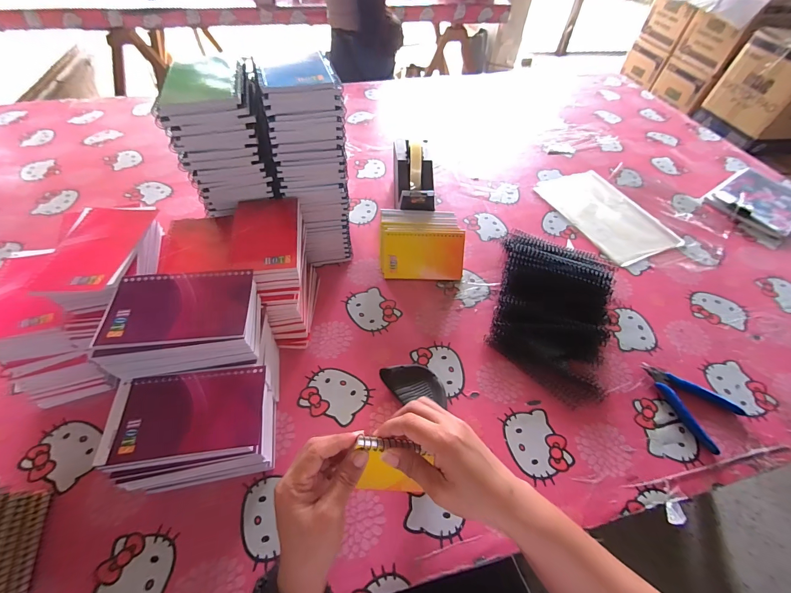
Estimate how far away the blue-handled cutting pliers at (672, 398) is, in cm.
46.0
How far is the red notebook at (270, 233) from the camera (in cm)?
42.4
